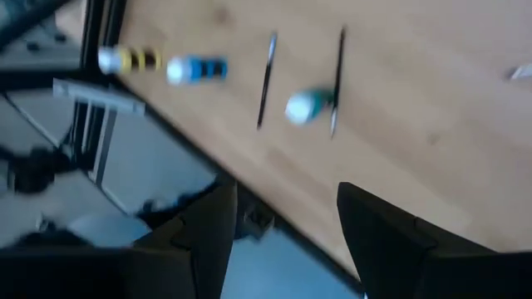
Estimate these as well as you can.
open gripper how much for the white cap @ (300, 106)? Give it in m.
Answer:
0.028 metres
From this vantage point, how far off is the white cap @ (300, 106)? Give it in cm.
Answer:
28.9 centimetres
